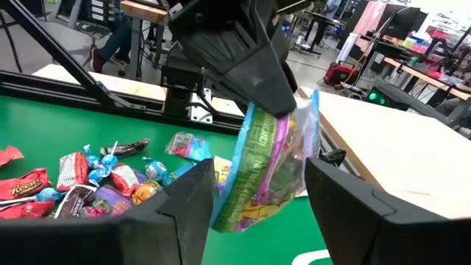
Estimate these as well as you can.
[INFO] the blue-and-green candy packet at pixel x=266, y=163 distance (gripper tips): 6 mm
